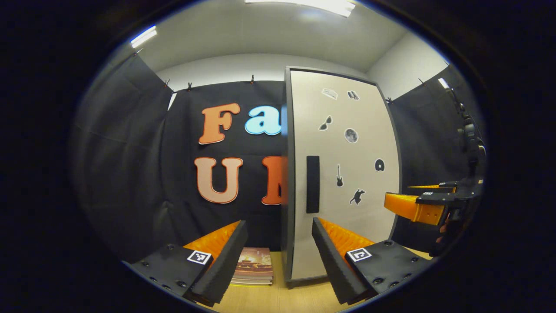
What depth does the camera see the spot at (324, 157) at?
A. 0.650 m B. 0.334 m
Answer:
B
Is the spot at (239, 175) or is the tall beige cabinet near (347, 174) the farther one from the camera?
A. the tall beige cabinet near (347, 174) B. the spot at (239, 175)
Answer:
B
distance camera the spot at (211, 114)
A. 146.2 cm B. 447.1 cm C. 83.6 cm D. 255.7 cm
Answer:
C
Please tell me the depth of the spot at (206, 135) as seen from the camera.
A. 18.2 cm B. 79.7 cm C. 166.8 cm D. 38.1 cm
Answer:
B
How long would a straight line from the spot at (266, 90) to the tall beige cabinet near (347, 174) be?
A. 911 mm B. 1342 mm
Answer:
A
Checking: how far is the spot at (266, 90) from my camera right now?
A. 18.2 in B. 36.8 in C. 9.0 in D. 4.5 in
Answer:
B
